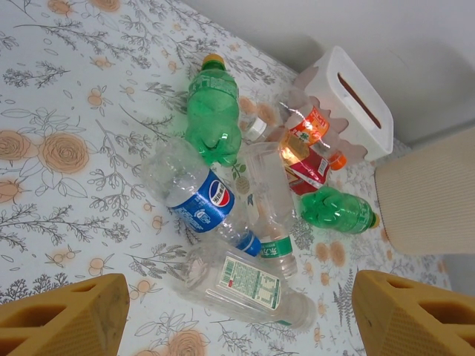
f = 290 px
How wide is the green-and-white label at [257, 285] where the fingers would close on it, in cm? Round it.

3 centimeters.

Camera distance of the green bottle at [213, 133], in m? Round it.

0.30 meters.

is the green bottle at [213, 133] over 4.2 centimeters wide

Yes.

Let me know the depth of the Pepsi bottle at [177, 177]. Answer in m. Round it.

0.26 meters.

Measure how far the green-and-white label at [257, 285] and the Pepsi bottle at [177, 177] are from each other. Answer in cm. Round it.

13 centimeters.

